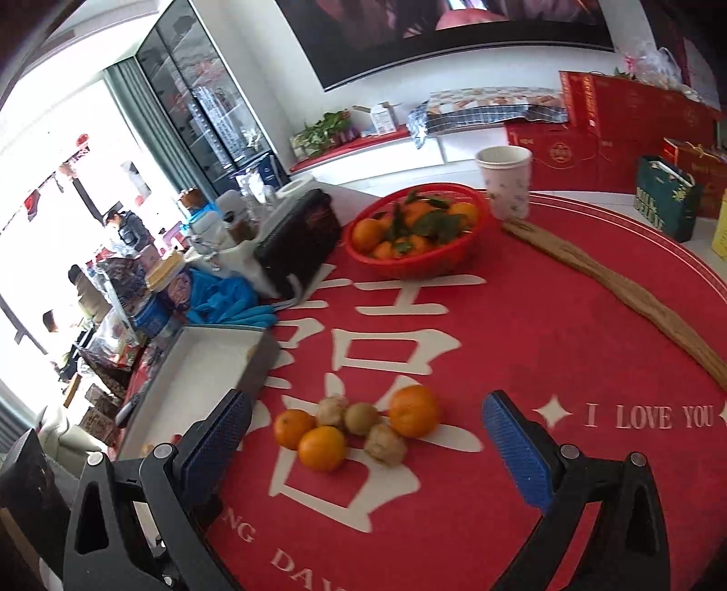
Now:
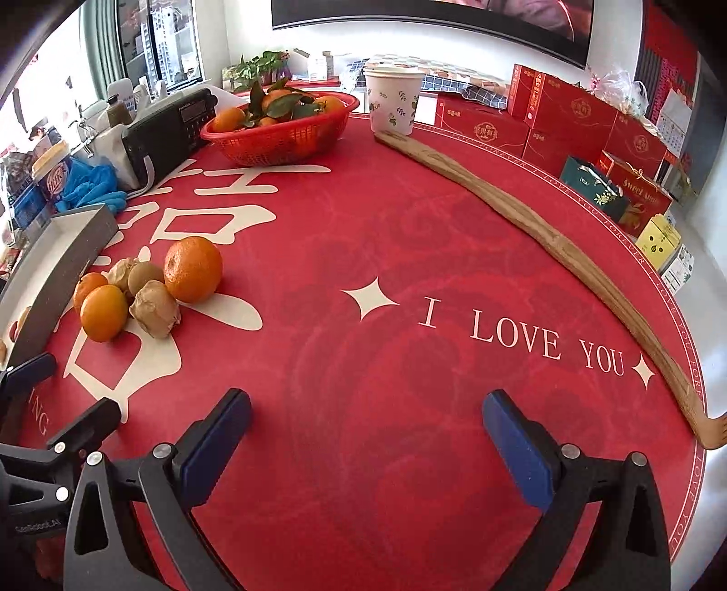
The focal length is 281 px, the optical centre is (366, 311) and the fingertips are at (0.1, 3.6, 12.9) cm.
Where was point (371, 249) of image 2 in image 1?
[546, 368]
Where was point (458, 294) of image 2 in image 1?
[611, 395]
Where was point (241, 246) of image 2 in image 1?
[439, 376]
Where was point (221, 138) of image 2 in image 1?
[381, 264]
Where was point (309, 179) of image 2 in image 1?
[470, 294]
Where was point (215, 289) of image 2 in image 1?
[436, 422]
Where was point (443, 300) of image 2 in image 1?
[599, 403]
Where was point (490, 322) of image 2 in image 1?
[627, 412]
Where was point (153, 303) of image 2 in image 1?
[391, 447]
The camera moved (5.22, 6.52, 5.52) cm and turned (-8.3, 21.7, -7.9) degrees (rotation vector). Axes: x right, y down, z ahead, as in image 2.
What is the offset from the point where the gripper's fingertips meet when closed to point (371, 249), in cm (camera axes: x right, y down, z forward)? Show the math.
Match in image 1: (546, 368)
Lens distortion: too large to triangulate
Estimated depth ≈ 16.7 cm
Right of the camera = (x - centre x) × depth / focal length = (371 - 366) × 16.7 / 281 = 0.3 cm
Down from the camera = (y - centre y) × depth / focal length = (249 - 311) × 16.7 / 281 = -3.7 cm
Offset = (right, down, depth) - fingertips = (0.3, -3.7, 16.7) - (0.1, 3.6, 12.9) = (0.2, -7.3, 3.8) cm
Would closing now pinch that exact spot? no
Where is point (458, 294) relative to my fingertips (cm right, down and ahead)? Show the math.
Match in image 1: (611, 395)
Lens distortion: too large to triangulate
Estimated depth ≈ 14.8 cm
Right of the camera ≈ 5.0 cm
Down from the camera ≈ -0.9 cm
Offset = (right, down, depth) - fingertips = (5.0, -0.9, 14.8) - (0.1, 3.6, 12.9) = (4.9, -4.5, 1.9) cm
Would closing now pinch that exact spot? no
